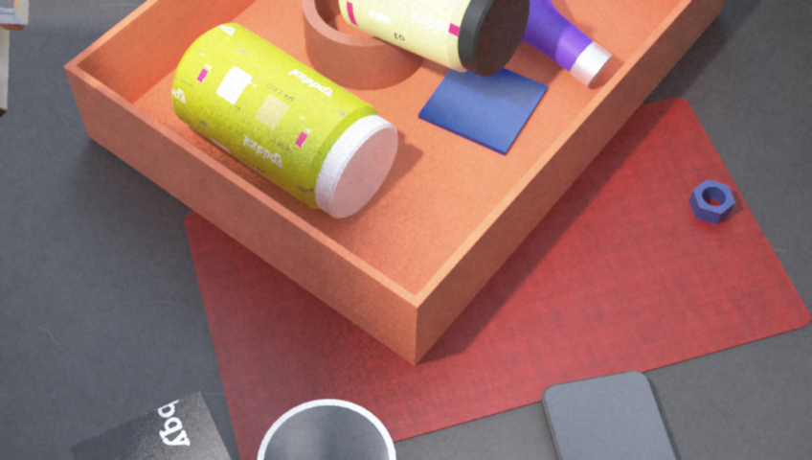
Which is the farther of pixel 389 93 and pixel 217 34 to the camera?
pixel 389 93

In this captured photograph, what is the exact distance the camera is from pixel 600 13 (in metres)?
0.888

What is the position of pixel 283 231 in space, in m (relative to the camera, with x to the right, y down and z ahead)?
(-0.077, 0.001, 0.705)

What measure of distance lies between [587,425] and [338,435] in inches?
6.65

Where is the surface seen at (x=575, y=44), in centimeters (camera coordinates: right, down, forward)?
(12.4, -13.6, 82.5)

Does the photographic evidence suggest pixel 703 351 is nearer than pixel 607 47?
Yes

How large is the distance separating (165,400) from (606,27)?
0.443 metres

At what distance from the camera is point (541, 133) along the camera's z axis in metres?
0.820

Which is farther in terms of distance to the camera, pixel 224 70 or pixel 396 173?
pixel 396 173

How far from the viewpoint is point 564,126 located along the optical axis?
82.5 cm

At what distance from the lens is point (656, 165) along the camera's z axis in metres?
0.809

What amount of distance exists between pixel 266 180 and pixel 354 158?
9.8 cm

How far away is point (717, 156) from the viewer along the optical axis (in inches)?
32.06

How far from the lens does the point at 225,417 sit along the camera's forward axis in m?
0.698

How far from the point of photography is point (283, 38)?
869 mm

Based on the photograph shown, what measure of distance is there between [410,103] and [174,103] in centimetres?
17.4

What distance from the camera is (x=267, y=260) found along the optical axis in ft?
2.483
